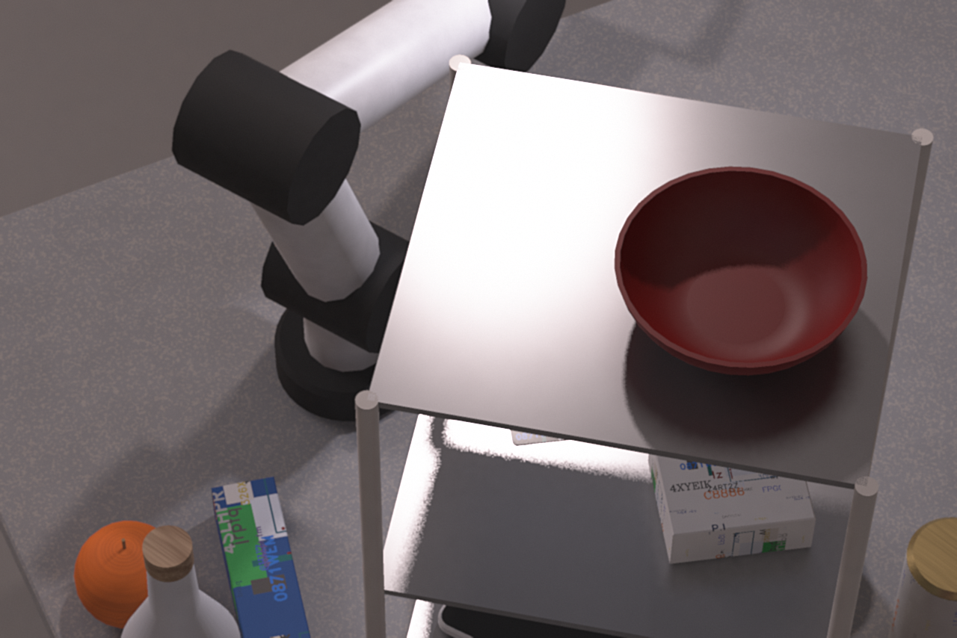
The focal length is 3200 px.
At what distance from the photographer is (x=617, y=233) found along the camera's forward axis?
5.696ft

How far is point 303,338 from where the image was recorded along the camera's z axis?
7.699 feet

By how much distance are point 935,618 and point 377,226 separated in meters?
0.48

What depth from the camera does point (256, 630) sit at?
2.20m

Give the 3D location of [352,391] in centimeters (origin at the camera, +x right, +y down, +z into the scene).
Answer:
(-9.1, 5.2, 231.9)

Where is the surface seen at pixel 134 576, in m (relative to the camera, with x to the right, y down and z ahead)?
(-0.235, 0.176, 2.189)

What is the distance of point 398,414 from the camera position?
234.9 cm

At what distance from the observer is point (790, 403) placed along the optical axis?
1.67 metres

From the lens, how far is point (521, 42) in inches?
87.37

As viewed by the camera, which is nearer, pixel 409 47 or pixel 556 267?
pixel 556 267

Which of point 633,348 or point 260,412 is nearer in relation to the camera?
point 633,348

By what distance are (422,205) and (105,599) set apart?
56.0cm

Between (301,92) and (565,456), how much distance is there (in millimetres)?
322

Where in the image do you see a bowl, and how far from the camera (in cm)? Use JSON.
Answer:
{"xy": [740, 270], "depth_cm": 171.7}

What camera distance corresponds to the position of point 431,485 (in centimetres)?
186.1

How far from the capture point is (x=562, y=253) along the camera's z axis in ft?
5.67

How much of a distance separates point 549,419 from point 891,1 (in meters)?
1.03

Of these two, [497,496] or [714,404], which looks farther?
[497,496]
